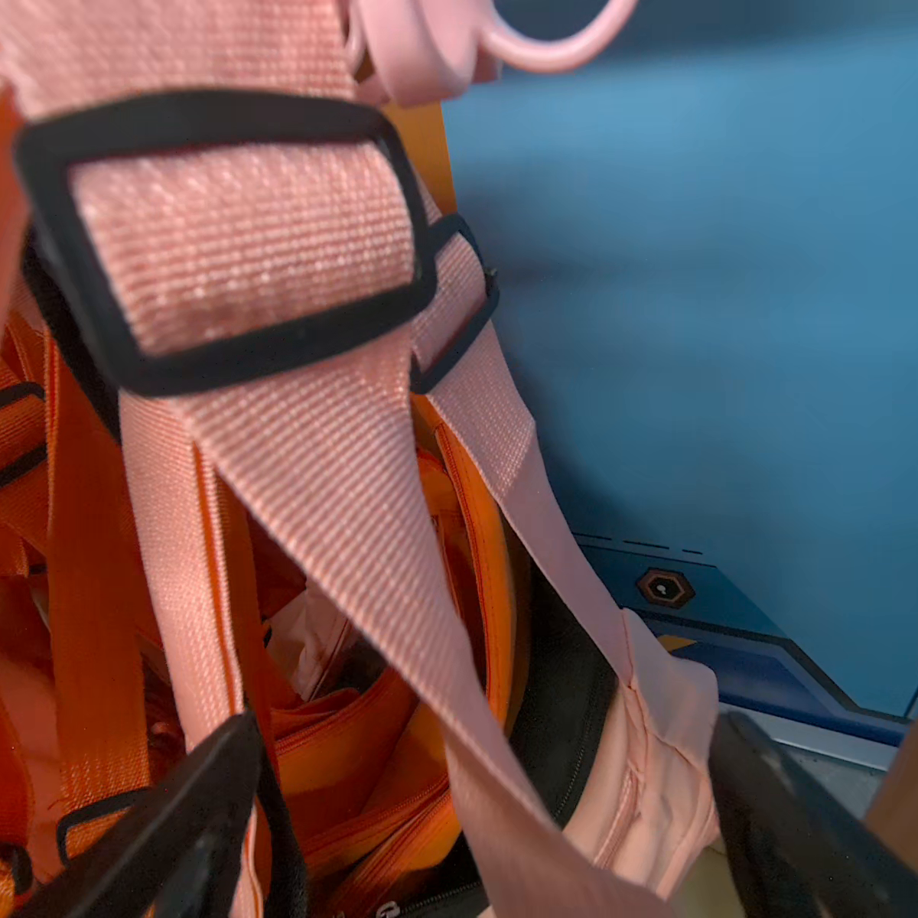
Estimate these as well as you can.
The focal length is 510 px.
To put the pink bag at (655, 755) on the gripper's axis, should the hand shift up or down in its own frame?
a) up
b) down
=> b
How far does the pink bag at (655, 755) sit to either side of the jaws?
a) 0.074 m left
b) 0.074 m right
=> b
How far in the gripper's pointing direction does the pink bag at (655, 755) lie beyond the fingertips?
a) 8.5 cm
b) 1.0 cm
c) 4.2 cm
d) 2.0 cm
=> a
